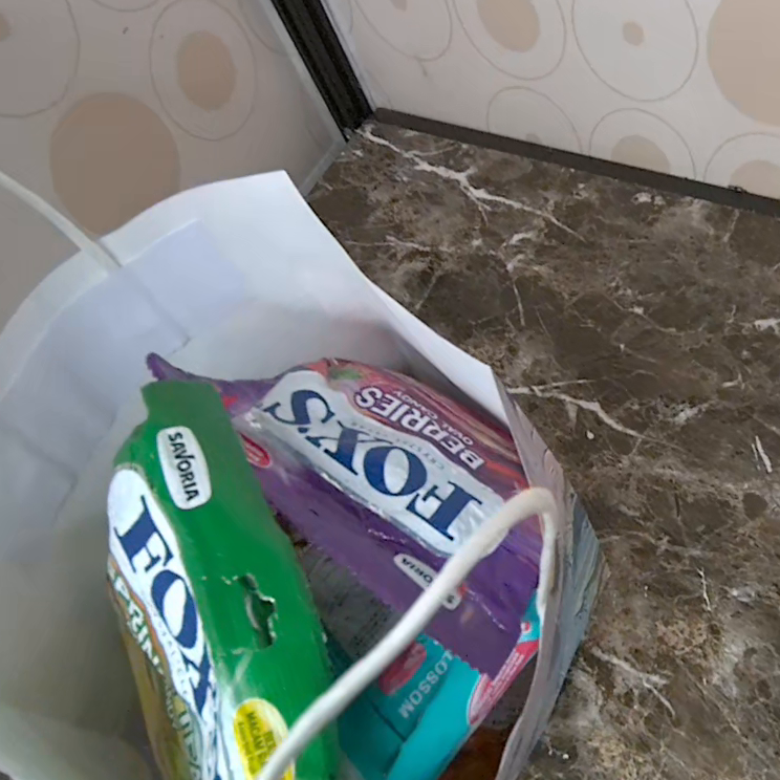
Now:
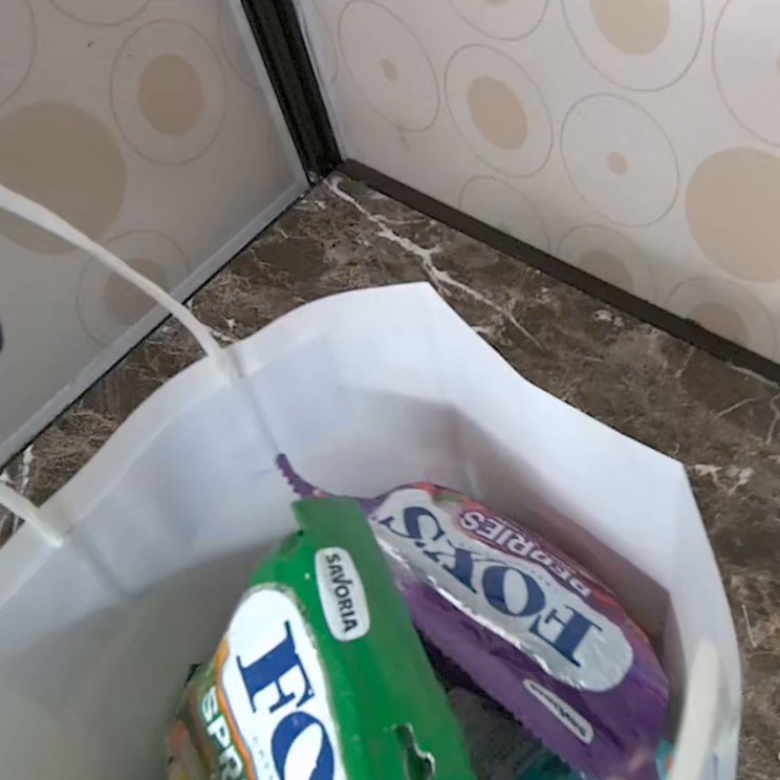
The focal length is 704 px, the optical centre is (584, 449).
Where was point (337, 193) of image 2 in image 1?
[371, 139]
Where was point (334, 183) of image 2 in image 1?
[368, 131]
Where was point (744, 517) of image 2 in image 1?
out of view
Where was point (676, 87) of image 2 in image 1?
out of view
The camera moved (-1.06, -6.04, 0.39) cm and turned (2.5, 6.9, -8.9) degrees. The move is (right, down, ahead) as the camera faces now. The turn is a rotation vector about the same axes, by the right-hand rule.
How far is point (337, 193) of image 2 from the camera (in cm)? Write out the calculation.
Match in image 1: (371, 139)
Lens distortion: small, but non-square pixels can throw off triangulation
Estimated depth ~ 66.3 cm
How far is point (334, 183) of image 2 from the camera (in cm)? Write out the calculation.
Match in image 1: (368, 131)
Lens distortion: small, but non-square pixels can throw off triangulation
Estimated depth ~ 66.8 cm
